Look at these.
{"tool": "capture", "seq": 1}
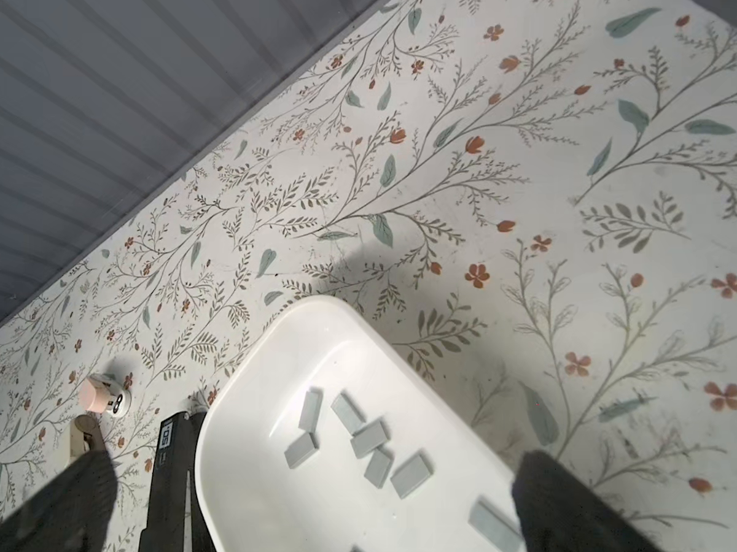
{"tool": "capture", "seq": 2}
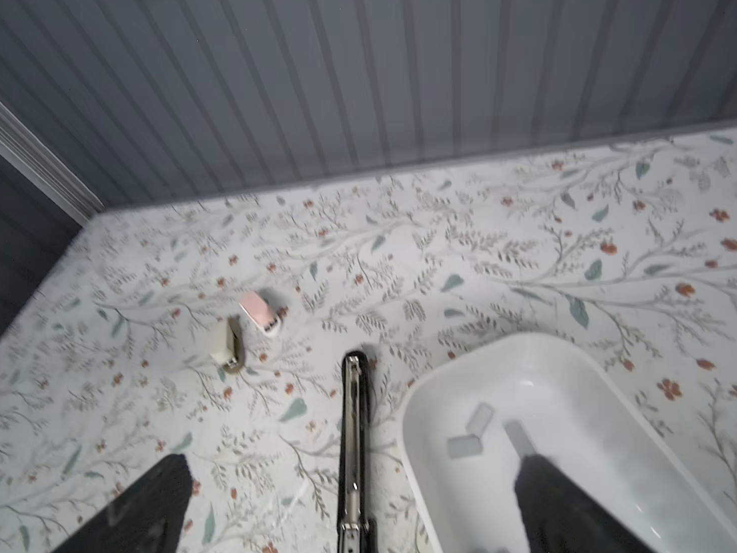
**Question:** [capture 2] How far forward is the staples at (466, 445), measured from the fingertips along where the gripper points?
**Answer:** 141 mm

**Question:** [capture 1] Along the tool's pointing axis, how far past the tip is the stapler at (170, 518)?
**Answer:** 132 mm

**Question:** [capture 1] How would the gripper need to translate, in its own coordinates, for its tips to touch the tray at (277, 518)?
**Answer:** left by 25 mm; down by 214 mm; forward by 119 mm

